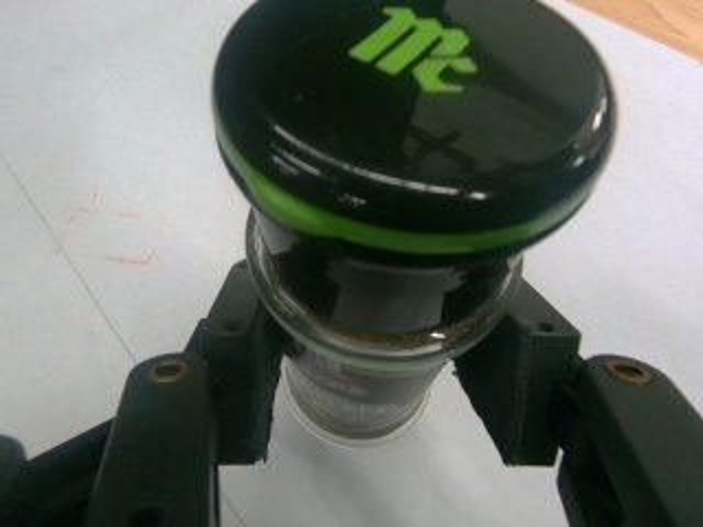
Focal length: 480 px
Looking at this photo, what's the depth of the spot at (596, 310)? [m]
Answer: 0.179 metres.
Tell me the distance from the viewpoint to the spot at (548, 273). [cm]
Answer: 18.7 centimetres.
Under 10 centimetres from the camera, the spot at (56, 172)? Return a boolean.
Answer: False
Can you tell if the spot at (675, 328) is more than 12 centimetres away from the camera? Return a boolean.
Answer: True
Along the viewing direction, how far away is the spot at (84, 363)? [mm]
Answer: 165 millimetres.
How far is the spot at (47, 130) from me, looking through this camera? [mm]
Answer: 227 millimetres.
